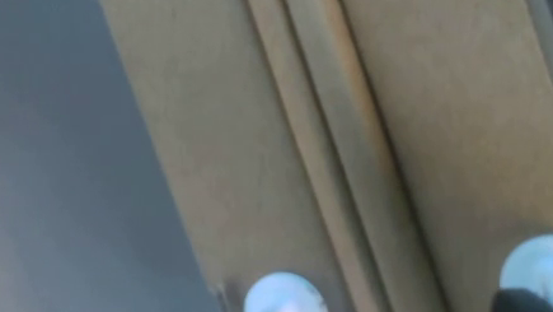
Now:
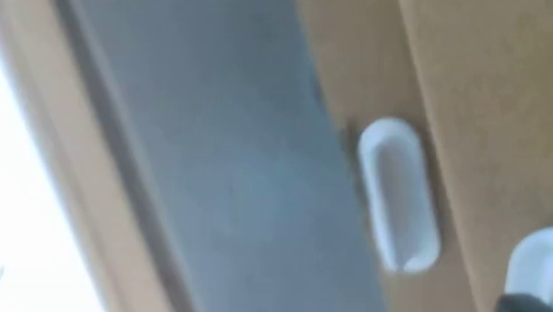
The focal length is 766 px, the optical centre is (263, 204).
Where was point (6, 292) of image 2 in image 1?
out of view
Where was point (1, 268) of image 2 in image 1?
out of view
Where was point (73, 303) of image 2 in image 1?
out of view
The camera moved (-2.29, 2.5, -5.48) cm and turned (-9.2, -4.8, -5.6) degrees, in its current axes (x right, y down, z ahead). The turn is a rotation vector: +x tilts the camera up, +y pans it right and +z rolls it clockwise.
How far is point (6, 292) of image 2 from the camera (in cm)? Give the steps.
Same point in image 1: out of view, so can't triangulate
Depth by eye ≈ 24.4 cm
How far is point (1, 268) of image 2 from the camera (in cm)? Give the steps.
Same point in image 1: out of view, so can't triangulate
Depth by eye ≈ 24.4 cm
